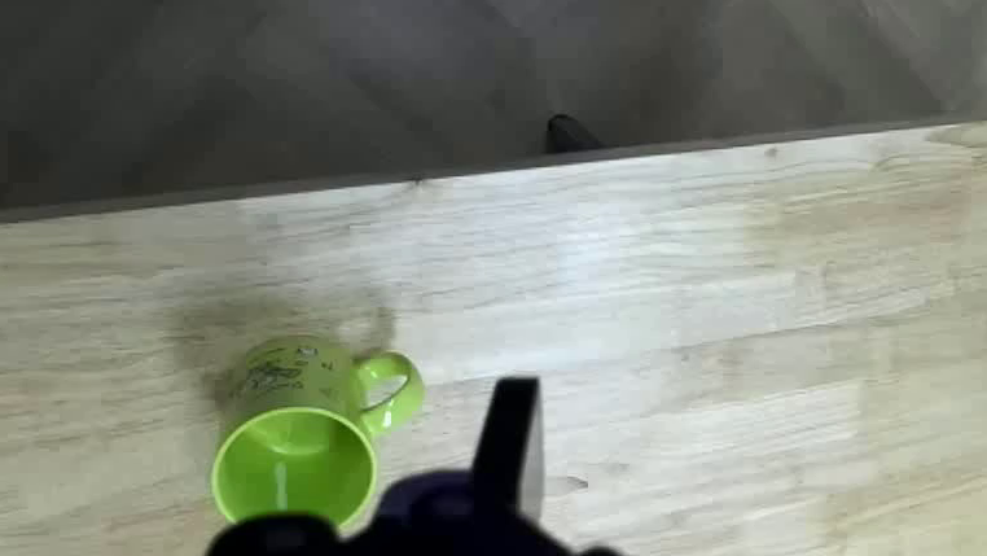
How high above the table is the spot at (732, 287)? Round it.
0.00 meters.

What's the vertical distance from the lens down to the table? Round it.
0.56 meters.

